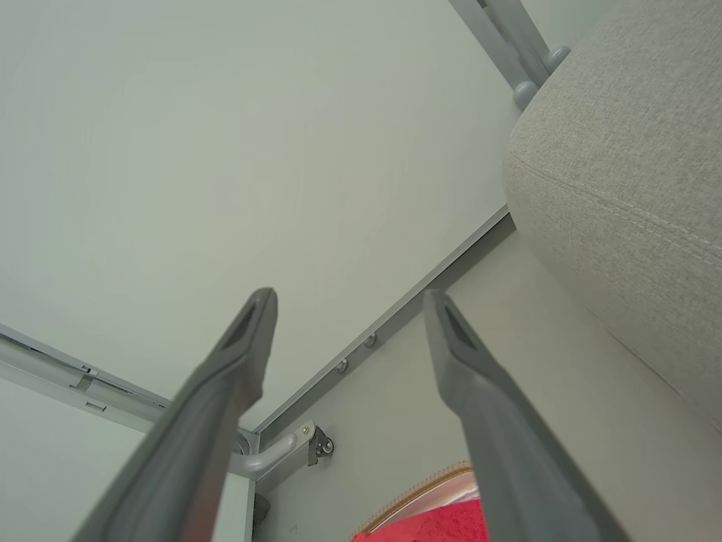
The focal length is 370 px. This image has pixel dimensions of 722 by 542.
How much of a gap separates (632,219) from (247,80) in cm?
52.4

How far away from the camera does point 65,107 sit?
0.511 metres

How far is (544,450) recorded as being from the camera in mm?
64

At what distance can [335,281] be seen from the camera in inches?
29.50

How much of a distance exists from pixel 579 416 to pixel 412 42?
0.579 metres

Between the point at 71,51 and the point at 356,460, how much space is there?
0.841 meters

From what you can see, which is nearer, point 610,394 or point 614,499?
point 614,499

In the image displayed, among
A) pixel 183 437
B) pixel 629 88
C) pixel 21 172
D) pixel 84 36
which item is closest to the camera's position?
pixel 183 437

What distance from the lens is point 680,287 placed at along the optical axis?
0.710ft

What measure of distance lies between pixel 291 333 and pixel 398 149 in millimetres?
438

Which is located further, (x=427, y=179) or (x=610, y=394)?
(x=427, y=179)

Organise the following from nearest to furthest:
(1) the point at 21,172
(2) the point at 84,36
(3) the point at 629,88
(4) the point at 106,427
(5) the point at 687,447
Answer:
1. (3) the point at 629,88
2. (5) the point at 687,447
3. (2) the point at 84,36
4. (1) the point at 21,172
5. (4) the point at 106,427

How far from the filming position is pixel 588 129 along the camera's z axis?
286 mm

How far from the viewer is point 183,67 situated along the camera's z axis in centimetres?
51.9

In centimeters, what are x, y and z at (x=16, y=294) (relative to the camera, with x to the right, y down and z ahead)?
(-65.3, 4.5, 64.0)

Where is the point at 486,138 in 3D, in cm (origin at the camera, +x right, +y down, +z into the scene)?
(21.5, -22.8, 64.9)

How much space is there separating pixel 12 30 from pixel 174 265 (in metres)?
0.412

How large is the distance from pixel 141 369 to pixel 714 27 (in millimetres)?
969

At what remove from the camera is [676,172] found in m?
0.218

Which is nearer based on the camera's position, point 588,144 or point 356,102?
point 588,144

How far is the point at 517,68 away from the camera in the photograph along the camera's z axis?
0.598 m

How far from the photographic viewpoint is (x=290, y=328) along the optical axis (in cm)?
79.2

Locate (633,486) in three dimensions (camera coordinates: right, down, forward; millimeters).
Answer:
(304, 241, 418)
